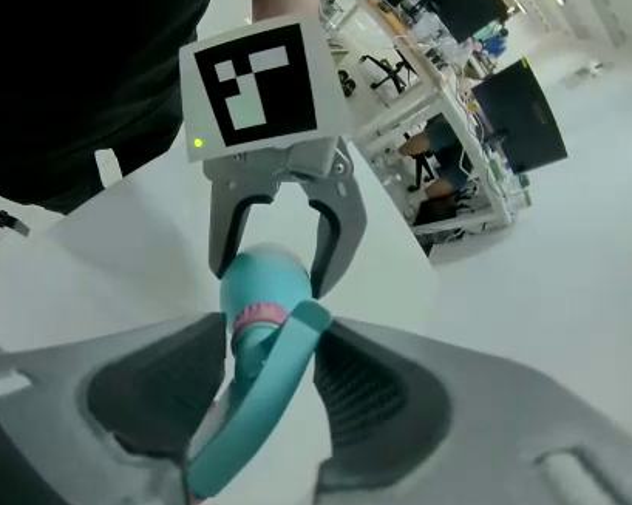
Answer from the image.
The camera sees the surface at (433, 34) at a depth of 0.903 m.
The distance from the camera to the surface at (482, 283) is 1.278 m.
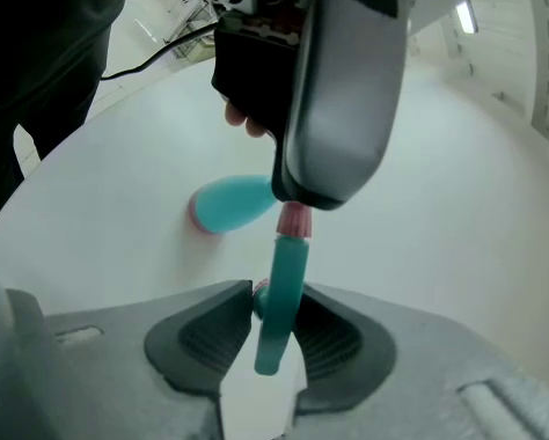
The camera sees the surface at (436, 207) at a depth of 0.927 m.
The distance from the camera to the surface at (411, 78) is 1.472 m.
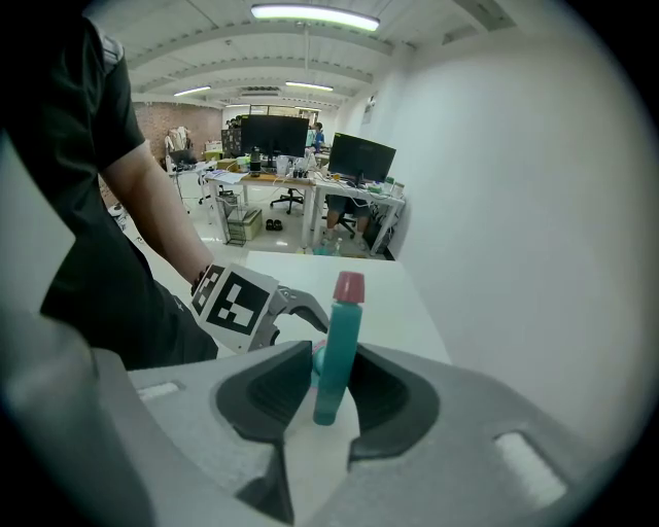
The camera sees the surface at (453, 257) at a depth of 0.991 m.
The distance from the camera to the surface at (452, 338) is 0.925 m.
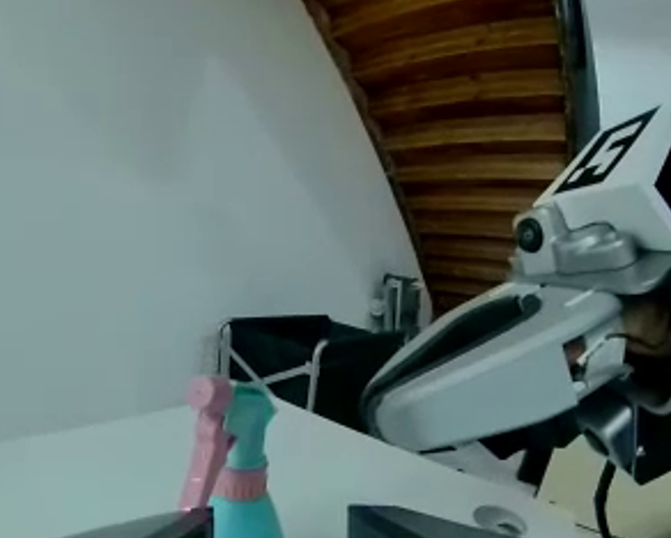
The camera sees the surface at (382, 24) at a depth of 1.741 m.
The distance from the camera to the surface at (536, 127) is 1.886 m.
